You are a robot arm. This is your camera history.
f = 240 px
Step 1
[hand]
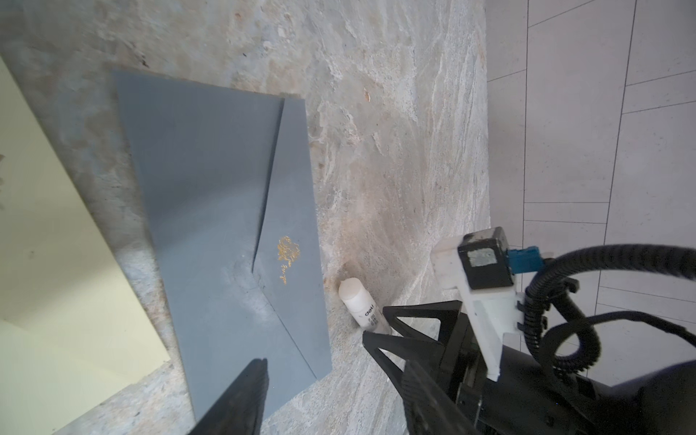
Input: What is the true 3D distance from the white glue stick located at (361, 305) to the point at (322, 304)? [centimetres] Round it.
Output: 4 cm
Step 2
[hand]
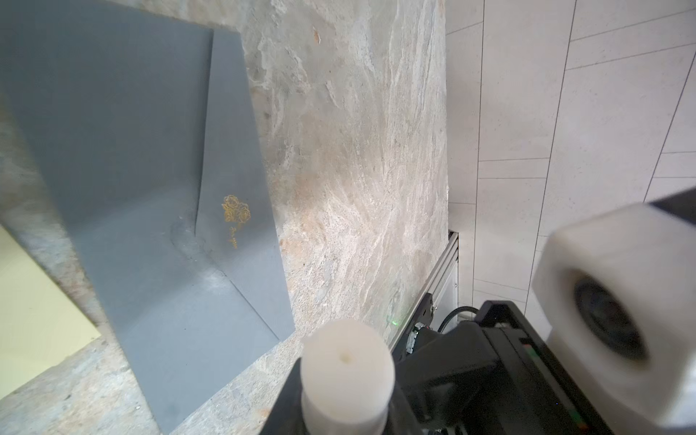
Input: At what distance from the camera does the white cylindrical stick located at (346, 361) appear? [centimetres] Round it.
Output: 6 cm
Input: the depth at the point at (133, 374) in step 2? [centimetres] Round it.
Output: 14 cm
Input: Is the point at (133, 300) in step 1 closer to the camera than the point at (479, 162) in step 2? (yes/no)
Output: yes
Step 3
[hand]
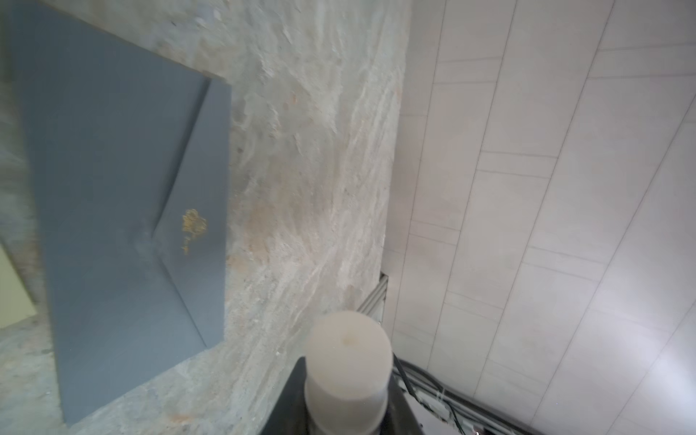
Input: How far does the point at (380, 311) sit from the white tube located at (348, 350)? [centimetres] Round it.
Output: 73 cm
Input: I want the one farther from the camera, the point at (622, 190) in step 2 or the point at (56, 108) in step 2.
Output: the point at (622, 190) in step 2
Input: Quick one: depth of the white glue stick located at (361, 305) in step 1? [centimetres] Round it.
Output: 23 cm
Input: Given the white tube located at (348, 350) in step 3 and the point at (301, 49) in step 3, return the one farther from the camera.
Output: the point at (301, 49) in step 3
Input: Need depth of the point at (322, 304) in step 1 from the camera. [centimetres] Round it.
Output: 21 cm
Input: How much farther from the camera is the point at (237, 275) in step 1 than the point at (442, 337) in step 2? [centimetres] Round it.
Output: 5 cm
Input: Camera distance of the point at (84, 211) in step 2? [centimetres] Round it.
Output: 11 cm
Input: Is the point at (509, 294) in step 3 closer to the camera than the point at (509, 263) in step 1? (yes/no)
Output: no
